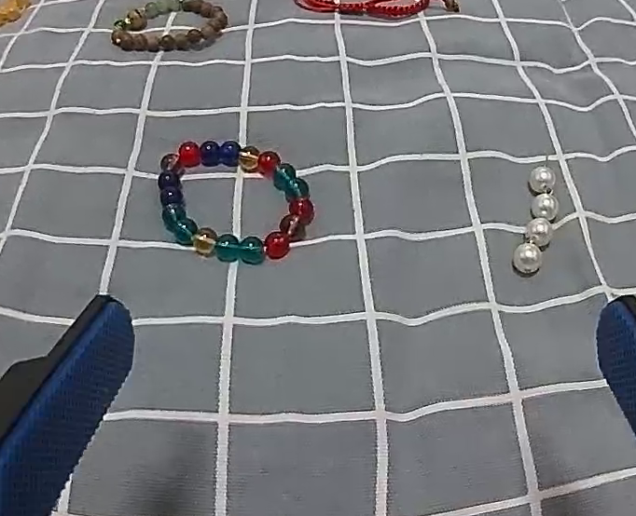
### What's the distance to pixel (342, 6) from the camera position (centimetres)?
The depth is 30.8 cm.

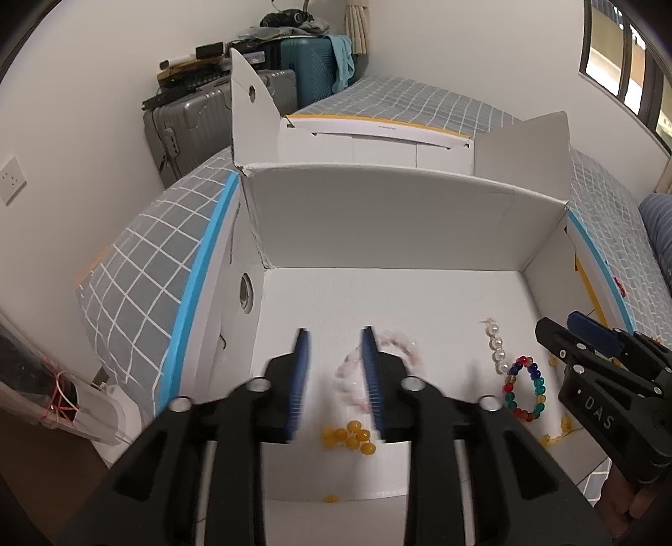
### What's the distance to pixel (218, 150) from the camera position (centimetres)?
The depth is 54.9 cm.

